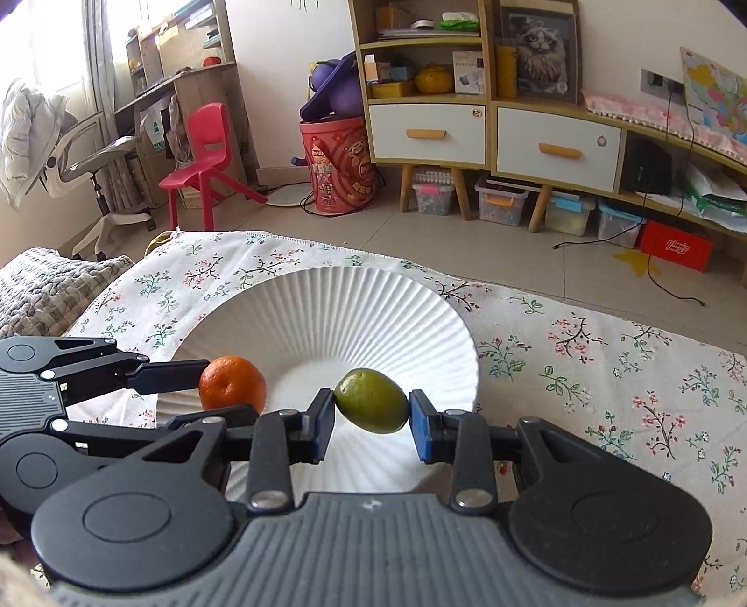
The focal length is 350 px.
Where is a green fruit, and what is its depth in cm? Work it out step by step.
Location: (369, 399)
Opposite edges: (342, 378), (402, 426)
Size in the image = √((402 - 342)² + (426 - 378)²) = 77 px
Real size ≈ 3.2 cm
Depth = focal length · real size / size in the image = 350 · 3.2 / 77 = 14.5 cm
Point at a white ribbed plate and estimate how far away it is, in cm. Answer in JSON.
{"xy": [312, 325], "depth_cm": 27.5}
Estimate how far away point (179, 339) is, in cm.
30.2
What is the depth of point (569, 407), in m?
0.21
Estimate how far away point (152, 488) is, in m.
0.05
